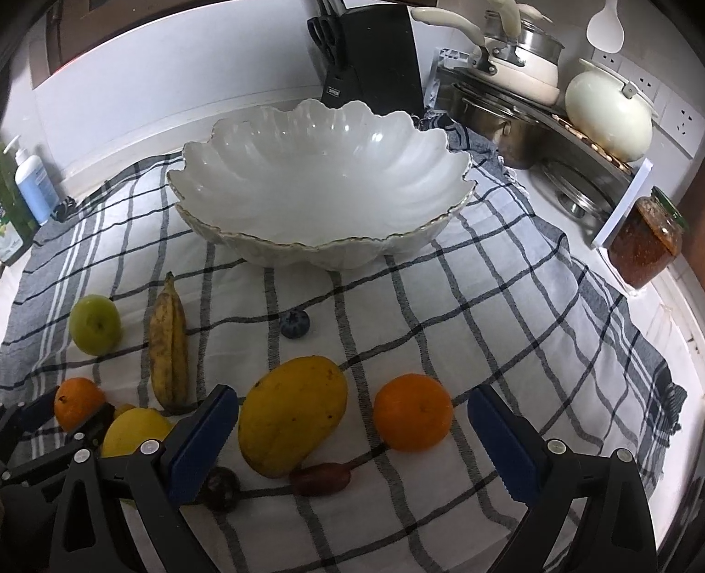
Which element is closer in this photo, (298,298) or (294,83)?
(298,298)

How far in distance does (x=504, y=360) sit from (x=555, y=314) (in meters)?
0.09

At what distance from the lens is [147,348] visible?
0.17m

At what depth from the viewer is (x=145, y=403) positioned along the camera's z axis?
14.8 centimetres

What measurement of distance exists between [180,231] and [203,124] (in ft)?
0.83

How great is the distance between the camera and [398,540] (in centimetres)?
11.3

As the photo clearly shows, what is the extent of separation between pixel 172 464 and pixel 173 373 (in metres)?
0.11

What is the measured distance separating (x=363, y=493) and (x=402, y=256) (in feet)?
0.62

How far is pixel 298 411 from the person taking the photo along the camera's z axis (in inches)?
5.15

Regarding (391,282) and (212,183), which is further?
(212,183)

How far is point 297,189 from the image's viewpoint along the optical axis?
28.9 centimetres

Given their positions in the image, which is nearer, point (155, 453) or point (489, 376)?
point (155, 453)

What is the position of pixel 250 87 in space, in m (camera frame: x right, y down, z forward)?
(-0.169, -0.338, 0.367)

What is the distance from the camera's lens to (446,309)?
0.22m

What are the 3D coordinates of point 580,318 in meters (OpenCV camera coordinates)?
(0.229, 0.027, 0.215)

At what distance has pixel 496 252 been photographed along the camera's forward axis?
0.868 ft

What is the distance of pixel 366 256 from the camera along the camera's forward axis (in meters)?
0.18
